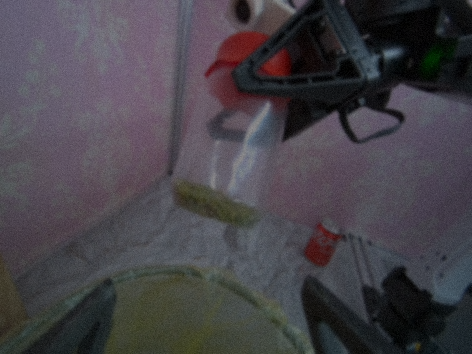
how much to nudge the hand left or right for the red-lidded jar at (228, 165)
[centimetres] 1.3 cm right
